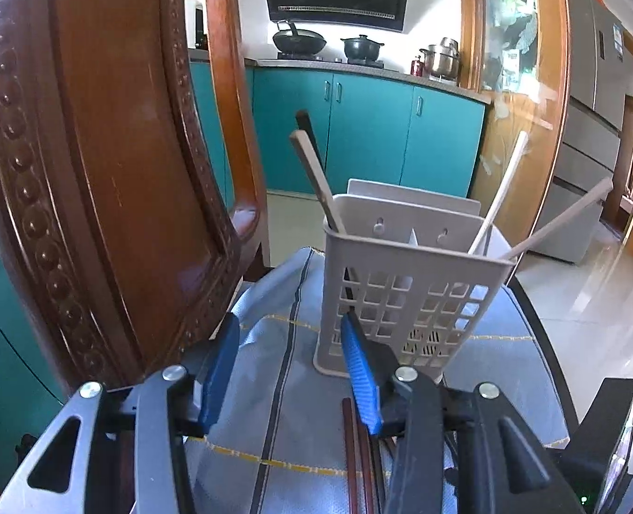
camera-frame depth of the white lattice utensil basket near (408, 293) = 20.0 cm.
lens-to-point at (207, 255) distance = 20.8 cm.
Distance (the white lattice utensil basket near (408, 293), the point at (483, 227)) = 9.9 cm.
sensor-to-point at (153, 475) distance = 3.8 cm.
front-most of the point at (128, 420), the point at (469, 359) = The point at (128, 420).
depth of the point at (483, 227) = 22.2 cm.
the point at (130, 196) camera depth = 12.0 cm.
